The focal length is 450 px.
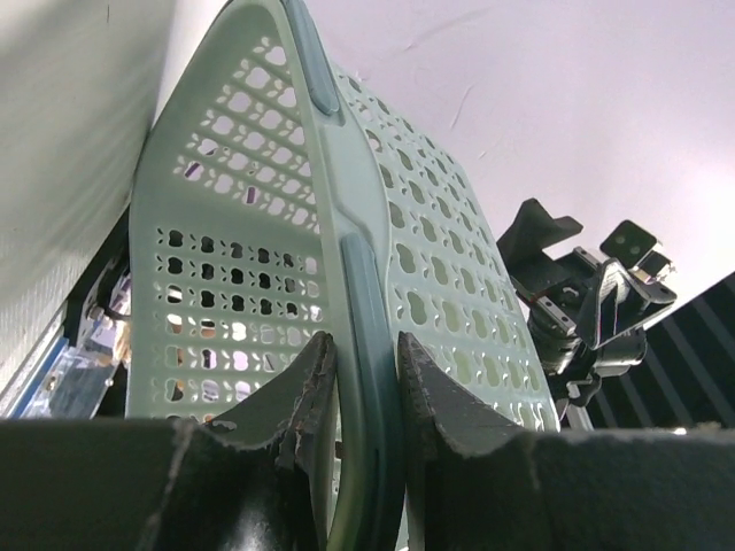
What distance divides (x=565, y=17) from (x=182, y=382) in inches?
22.78

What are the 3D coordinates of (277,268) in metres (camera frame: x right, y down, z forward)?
(-0.068, -0.009, 0.338)

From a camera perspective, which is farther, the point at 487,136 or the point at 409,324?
the point at 487,136

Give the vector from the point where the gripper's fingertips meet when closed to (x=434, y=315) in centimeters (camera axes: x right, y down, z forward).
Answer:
(2.7, -0.4, 3.4)

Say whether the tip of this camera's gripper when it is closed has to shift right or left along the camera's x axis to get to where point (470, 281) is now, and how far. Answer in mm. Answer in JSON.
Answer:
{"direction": "right", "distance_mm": 51}

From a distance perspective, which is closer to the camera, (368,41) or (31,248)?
(31,248)

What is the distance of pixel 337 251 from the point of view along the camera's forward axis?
12.9 centimetres

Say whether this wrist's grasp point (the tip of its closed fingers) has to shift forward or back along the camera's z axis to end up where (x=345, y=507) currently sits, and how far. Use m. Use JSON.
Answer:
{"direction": "back", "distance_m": 0.047}

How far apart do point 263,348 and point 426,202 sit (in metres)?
0.154

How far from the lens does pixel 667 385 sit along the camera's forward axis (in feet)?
6.822

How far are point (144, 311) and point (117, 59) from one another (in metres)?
0.147

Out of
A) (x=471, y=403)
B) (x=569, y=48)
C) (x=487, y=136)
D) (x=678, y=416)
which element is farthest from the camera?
(x=678, y=416)

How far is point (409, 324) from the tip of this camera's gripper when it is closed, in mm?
22

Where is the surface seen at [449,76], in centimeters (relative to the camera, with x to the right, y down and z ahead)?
(10.7, -26.6, 58.5)

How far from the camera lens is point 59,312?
268 millimetres

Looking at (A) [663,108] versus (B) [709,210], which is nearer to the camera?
(A) [663,108]

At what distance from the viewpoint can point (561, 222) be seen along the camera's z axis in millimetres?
437

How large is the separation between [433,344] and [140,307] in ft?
0.633

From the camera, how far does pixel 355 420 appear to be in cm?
10.9

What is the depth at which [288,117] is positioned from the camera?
0.274 meters

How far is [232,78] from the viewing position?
0.247 m

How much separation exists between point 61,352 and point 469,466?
353 millimetres

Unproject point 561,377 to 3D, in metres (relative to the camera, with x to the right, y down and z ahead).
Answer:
(0.210, 0.105, 0.486)

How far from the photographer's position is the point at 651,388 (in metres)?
2.140

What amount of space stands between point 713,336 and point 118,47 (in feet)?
7.885

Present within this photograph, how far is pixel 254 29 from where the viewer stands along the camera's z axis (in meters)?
0.211

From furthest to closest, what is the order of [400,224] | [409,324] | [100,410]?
[100,410]
[400,224]
[409,324]
